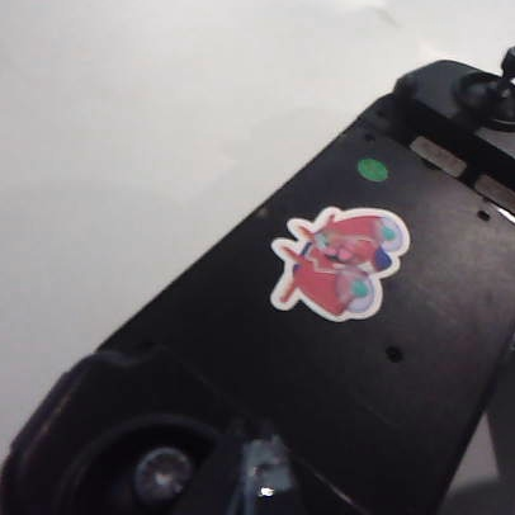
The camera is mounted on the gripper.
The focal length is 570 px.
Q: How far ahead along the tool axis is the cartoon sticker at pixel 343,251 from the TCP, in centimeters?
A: I'd say 7.2 cm.
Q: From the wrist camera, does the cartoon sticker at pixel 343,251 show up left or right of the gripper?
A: My answer: right.
